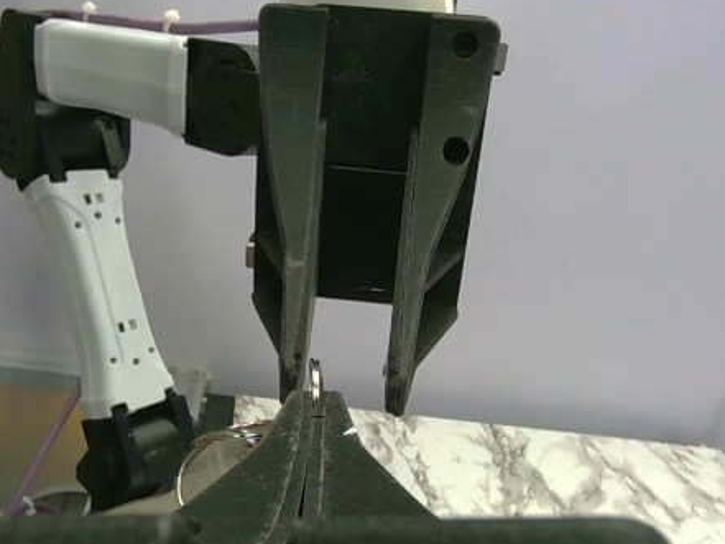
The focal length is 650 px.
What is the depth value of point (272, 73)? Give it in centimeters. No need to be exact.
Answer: 20 cm.
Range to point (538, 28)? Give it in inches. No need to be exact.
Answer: 29 in.
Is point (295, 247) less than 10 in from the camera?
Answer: Yes.
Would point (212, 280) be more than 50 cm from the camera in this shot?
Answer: Yes.
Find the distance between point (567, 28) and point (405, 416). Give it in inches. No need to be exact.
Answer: 20 in.
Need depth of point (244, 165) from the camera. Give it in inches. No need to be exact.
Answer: 29 in.
